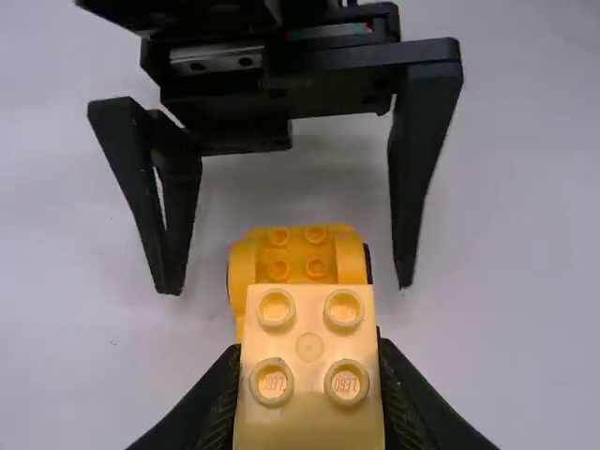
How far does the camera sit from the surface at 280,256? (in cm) 15.4 centimeters
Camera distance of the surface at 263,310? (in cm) 8.9 centimeters
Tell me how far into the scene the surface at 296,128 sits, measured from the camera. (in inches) 9.1 inches
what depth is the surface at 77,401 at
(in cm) 15.3 centimeters
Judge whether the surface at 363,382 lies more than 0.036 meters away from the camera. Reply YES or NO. YES
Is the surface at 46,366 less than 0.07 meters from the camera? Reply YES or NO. NO
